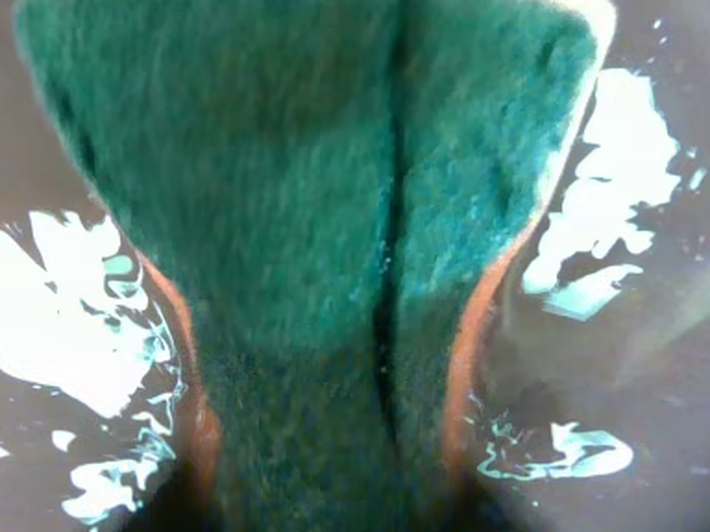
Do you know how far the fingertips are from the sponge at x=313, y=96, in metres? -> It measures 0.059 m.
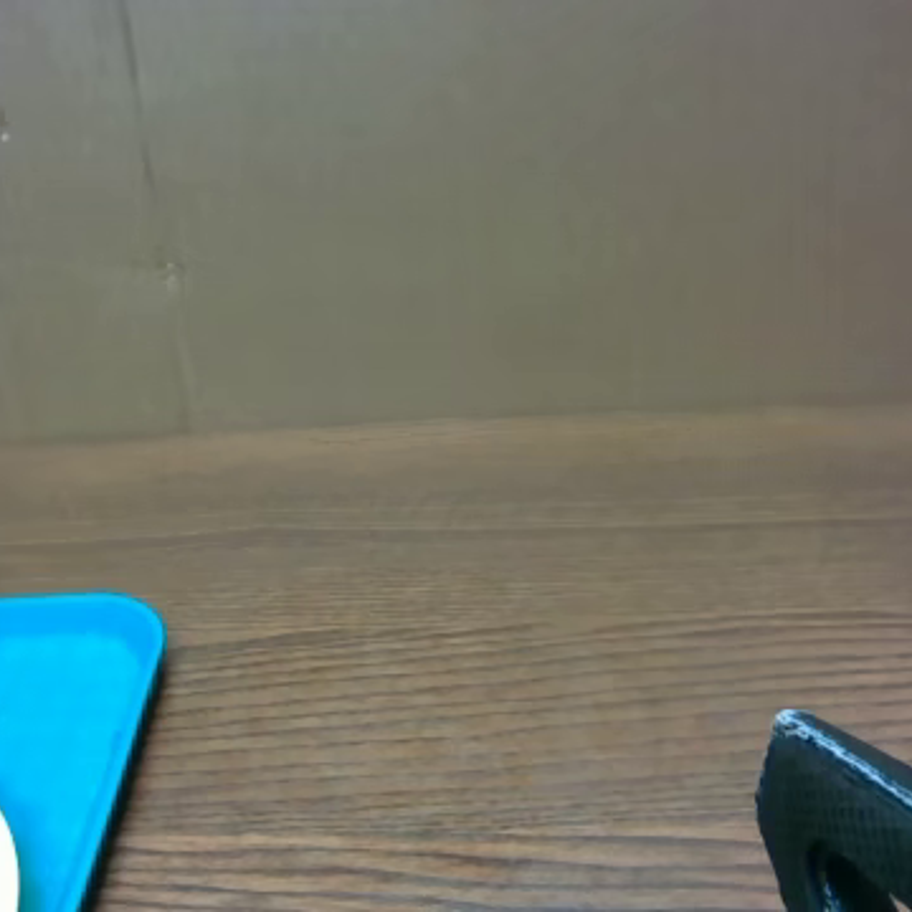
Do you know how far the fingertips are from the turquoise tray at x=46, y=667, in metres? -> It measures 0.340 m.
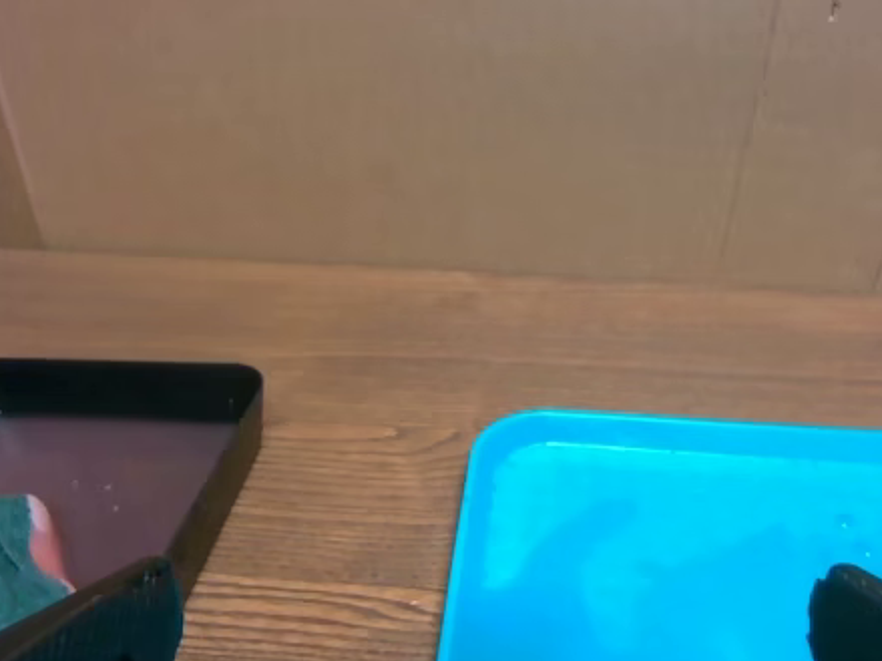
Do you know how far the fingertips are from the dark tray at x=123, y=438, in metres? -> It measures 0.359 m.
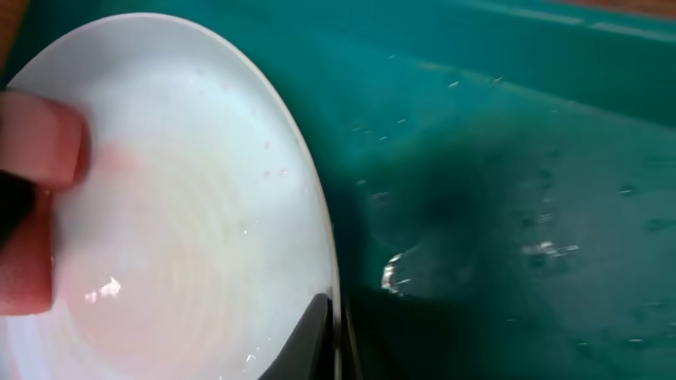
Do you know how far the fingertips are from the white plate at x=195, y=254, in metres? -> It measures 0.060 m.
